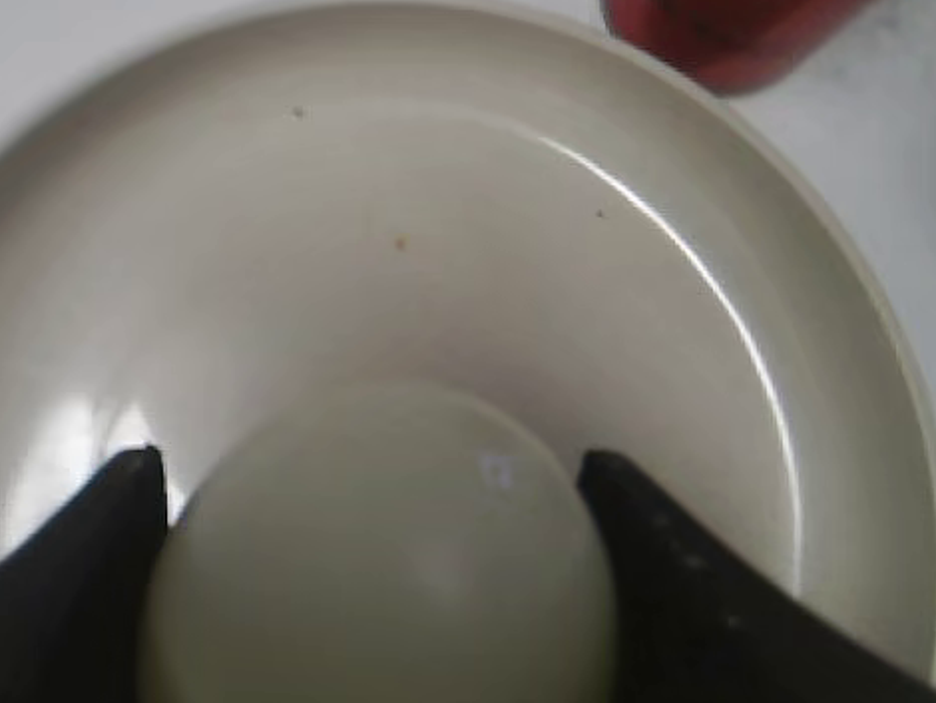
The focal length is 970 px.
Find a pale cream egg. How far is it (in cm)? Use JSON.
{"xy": [379, 596], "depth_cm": 9.0}
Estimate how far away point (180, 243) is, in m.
0.210
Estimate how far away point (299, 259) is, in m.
0.211
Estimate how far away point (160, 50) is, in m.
0.213
